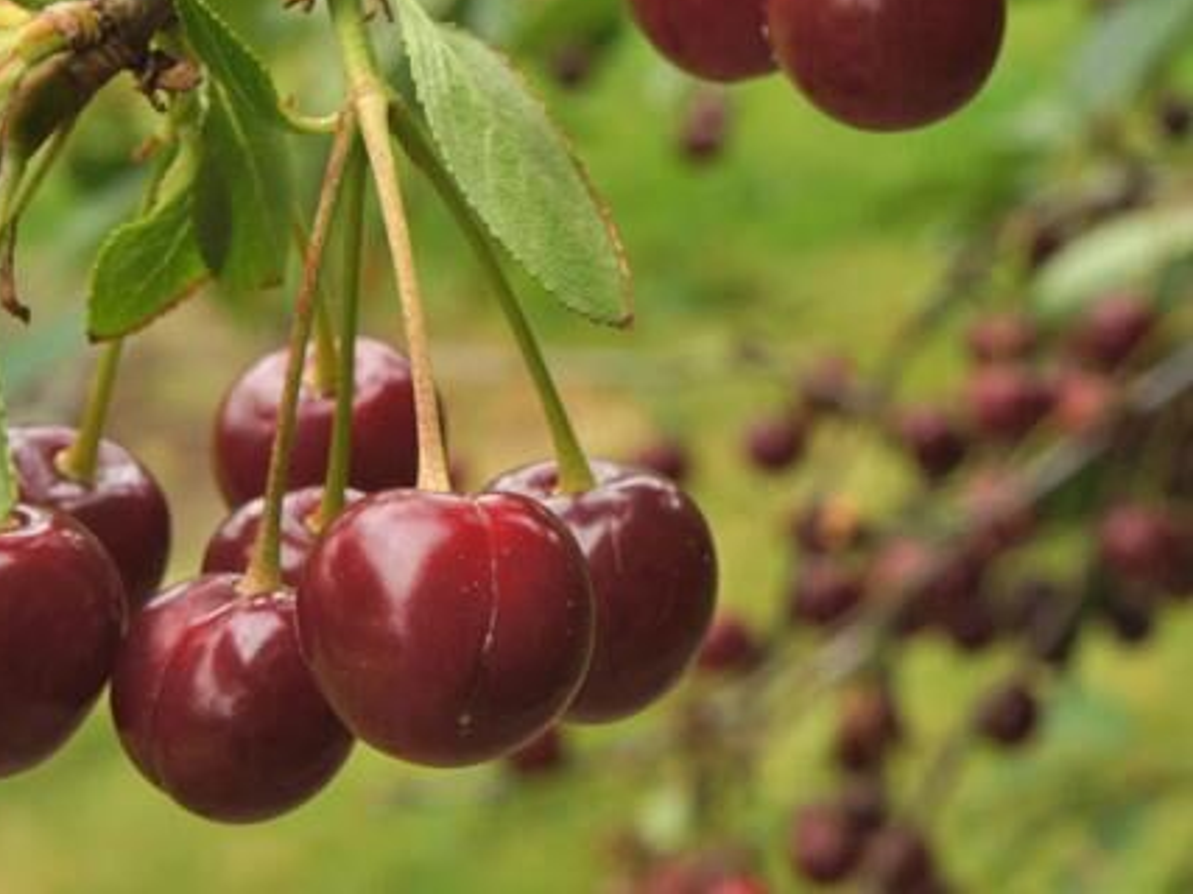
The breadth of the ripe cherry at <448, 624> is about 2.2 centimeters.
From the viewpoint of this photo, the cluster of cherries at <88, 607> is 32.5 centimeters away.
